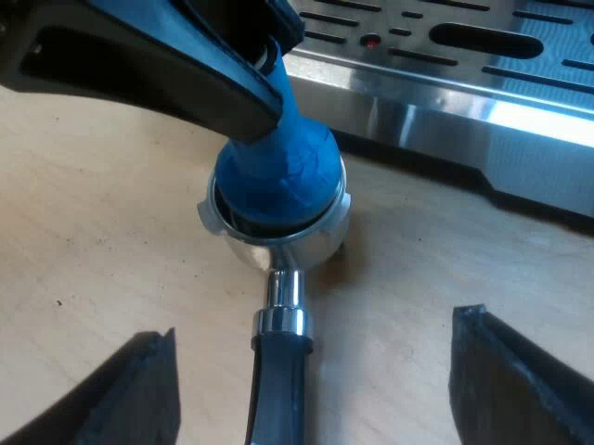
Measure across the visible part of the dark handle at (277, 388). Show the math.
True size ≈ 2.0 cm
Edges: (253, 387), (304, 391)
Size in pixels = √((304 - 253)² + (391 - 387)²) = 51 px
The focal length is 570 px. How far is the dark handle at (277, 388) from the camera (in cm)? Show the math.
Depth = focal length × true size / size in pixels = 570 × 2.0 / 51 = 22.4 cm
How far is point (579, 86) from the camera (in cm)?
25.8
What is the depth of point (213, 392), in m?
0.258
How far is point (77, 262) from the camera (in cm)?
31.5
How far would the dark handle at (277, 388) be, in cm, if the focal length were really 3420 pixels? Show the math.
Depth = focal length × true size / size in pixels = 3420 × 2.0 / 51 = 134.1 cm
